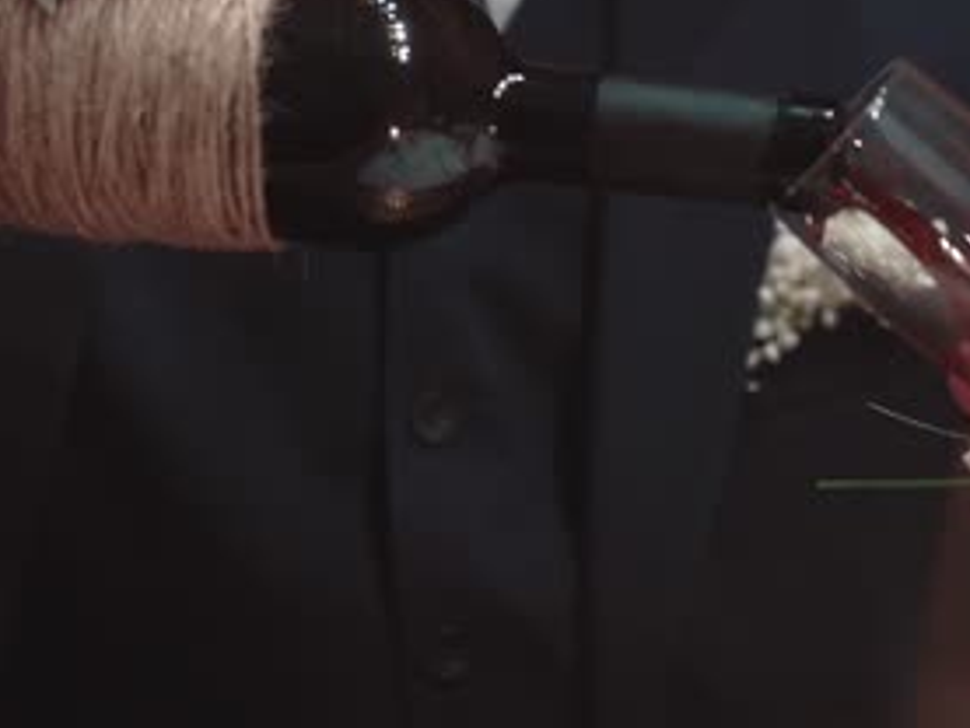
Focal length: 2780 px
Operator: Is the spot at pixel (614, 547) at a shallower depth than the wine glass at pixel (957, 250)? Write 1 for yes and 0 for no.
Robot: 0
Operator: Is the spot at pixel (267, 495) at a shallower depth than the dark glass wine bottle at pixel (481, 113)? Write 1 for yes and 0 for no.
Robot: 0
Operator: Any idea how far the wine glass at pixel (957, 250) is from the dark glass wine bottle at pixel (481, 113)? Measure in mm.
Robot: 133 mm
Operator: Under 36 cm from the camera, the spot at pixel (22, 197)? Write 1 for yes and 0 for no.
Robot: 0
